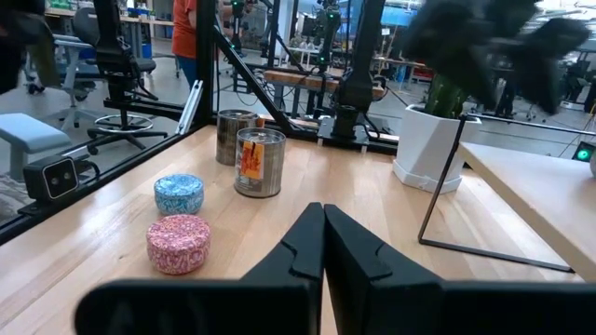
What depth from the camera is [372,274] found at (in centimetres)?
6.1

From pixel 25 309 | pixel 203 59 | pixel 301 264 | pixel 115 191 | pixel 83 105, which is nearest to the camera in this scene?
pixel 301 264

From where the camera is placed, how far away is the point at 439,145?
530mm

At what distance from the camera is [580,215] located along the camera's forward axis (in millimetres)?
201

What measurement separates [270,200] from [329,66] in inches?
73.17

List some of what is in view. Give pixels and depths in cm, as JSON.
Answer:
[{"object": "planter", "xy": [430, 147], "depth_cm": 53.7}]

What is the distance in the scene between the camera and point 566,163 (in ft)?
1.05

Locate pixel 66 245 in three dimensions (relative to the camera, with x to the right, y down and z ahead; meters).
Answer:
(-0.249, 0.085, 0.323)

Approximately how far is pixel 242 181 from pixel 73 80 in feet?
10.27

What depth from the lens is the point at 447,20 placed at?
0.882ft

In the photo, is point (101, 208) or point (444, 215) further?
point (444, 215)

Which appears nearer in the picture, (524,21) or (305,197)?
(524,21)

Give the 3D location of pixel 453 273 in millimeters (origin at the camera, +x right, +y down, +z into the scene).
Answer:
(188, 128, 361)

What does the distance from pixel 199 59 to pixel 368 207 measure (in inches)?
21.49

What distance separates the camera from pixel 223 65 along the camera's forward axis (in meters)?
0.82

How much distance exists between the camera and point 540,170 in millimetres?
282

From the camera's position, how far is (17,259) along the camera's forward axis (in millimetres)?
298

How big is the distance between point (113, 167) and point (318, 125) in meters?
0.51
